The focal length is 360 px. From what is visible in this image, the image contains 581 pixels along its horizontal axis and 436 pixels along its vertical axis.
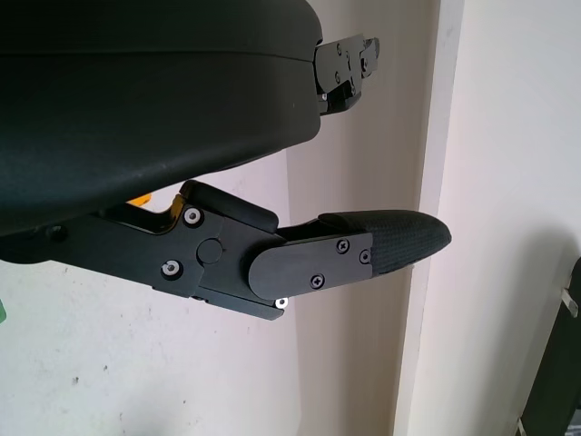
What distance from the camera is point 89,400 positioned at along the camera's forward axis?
223mm

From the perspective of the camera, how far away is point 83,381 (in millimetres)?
218

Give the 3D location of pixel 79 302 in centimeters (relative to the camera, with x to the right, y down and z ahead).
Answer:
(-12.7, 5.2, 21.2)

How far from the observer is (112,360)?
0.243m

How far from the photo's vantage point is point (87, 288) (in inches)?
8.59

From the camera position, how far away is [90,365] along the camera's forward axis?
223mm

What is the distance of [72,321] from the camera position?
0.207 m

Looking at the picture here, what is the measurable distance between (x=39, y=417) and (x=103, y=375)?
4.5cm

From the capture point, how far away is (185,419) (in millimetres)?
356

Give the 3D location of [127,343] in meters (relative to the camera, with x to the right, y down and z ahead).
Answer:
(-0.119, 0.095, 0.260)

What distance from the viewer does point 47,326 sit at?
19.1 cm

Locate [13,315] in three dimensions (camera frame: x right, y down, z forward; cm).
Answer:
(-13.4, 4.9, 17.1)

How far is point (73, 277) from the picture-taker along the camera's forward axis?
208 mm
